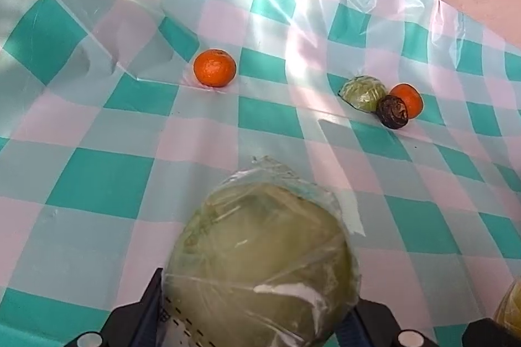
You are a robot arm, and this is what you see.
The arm must reach the lone small orange mandarin near <215, 68>, starting from the dark brown wrinkled fruit near <393, 111>; which direction across the image is that, right or left?
left

If someone viewed this photo upside down, would the small wrapped green fruit near <363, 93> look higher than the plastic-wrapped pale green round fruit near <262, 278> to them?
no

If a tool must reach the lone small orange mandarin near <215, 68> from the side not facing the dark brown wrinkled fruit near <393, 111>, is that right or left, from the camera's view?
left

Measuring in pixels up from the bottom edge of the photo, is the small wrapped green fruit near <363, 93> at a greater height than the plastic-wrapped pale green round fruit near <262, 278>?
yes

In 'the plastic-wrapped pale green round fruit near <262, 278> is ___ the camera than the dark brown wrinkled fruit near <393, 111>', which phrase, closer to or farther from, would make the sentence wrong?
farther from

To centre the small wrapped green fruit near <363, 93> by trimming the frame, which side should I trim, right or left?
left

